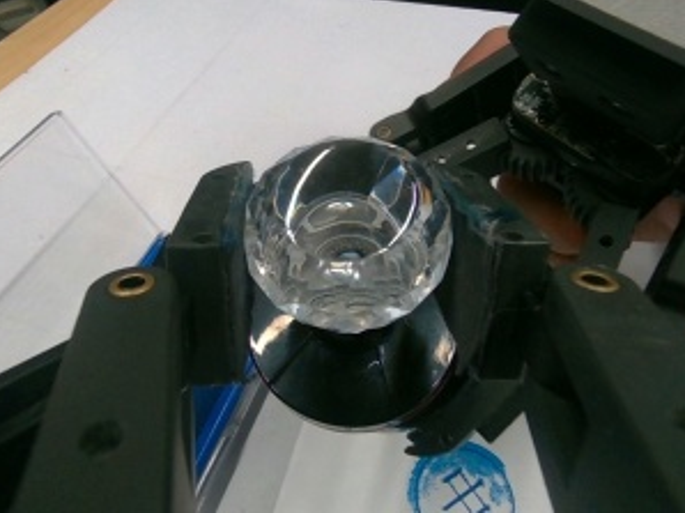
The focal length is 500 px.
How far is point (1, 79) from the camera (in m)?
0.440
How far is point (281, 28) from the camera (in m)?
0.451
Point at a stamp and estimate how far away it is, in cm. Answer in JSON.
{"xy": [460, 484], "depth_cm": 20.5}
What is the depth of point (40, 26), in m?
0.503
